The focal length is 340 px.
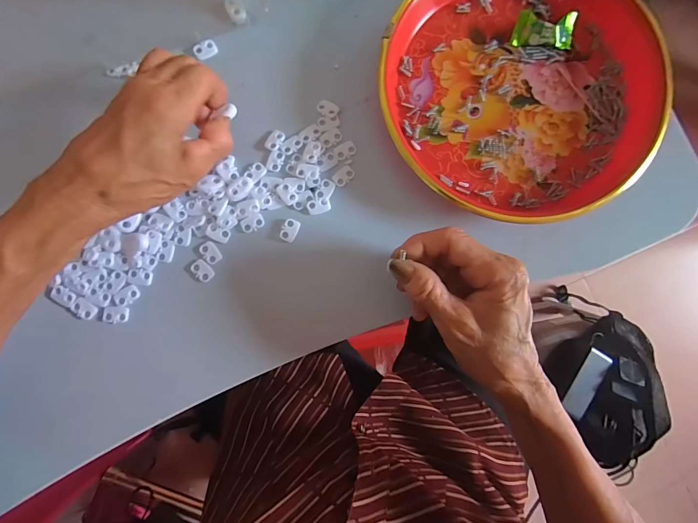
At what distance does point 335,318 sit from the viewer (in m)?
0.278

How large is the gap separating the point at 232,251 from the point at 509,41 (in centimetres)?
29.0

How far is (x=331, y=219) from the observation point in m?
0.282

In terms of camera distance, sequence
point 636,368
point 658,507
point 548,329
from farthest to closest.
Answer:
point 658,507 → point 548,329 → point 636,368

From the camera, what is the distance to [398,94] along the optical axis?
28.3 cm

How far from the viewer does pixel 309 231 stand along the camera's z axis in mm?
281

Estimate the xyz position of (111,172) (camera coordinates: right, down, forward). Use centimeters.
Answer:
(-13.6, -5.1, 20.1)

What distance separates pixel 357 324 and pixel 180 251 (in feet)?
0.504

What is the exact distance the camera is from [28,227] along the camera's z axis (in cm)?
19.6

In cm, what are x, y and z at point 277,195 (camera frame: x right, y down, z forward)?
(-5.8, -5.4, 28.1)

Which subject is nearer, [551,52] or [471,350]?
[471,350]

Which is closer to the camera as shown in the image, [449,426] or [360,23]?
[360,23]

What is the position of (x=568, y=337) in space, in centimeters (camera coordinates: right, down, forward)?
(44.1, 15.1, 68.4)

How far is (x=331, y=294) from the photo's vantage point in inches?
11.00

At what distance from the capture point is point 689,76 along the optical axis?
111.7cm

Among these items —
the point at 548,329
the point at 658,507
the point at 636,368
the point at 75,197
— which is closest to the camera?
the point at 75,197

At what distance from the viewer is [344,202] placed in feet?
0.927

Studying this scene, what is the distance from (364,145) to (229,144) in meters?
0.107

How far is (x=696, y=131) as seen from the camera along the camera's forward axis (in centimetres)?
116.3

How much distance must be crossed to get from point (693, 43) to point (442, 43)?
1698 mm

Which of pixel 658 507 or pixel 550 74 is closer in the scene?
pixel 550 74

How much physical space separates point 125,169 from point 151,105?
0.041m

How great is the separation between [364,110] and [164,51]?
5.90 inches
